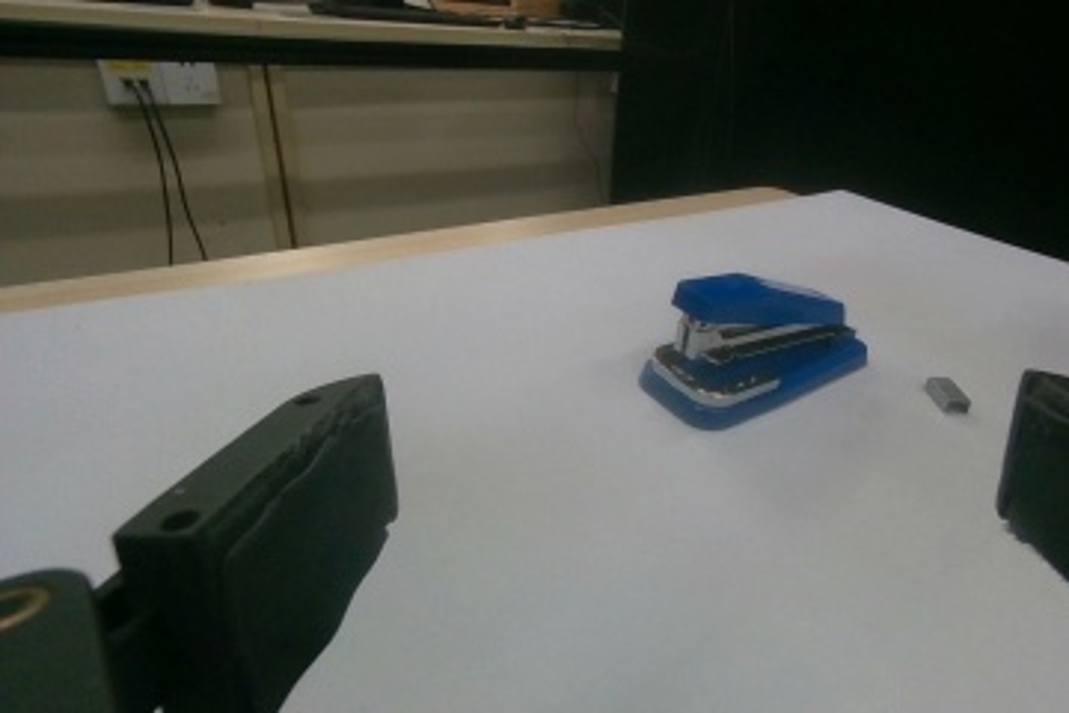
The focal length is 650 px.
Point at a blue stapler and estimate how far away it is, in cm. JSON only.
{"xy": [767, 343], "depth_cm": 33.0}
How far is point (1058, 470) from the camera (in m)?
0.079
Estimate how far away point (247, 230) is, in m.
1.382
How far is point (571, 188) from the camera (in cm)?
194.5
